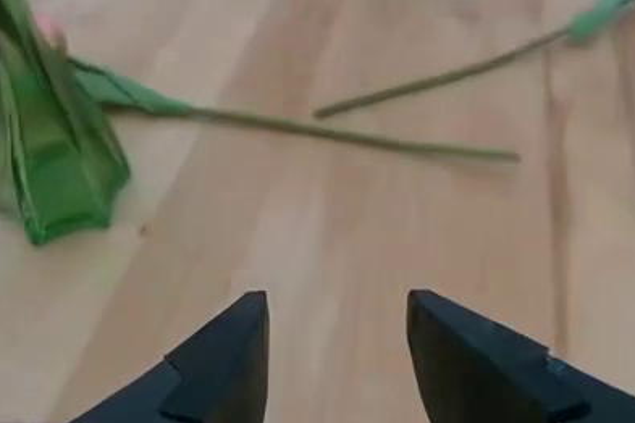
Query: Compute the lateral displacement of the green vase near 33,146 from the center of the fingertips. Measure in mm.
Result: left 111 millimeters
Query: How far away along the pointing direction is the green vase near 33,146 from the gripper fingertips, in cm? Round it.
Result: 11 centimeters
